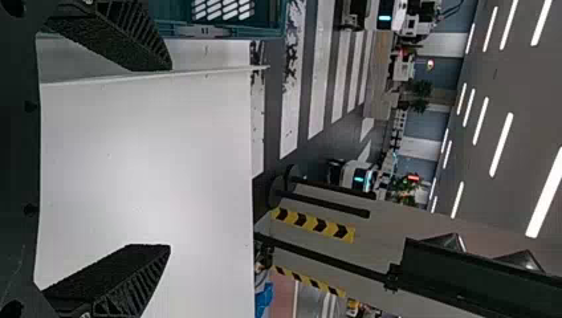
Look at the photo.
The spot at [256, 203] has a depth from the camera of 2467 mm.
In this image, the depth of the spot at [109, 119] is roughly 354 mm.
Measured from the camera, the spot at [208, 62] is 488 mm away.
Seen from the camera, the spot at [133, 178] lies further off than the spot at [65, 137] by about 87 mm.
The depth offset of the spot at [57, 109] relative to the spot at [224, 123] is -266 mm.
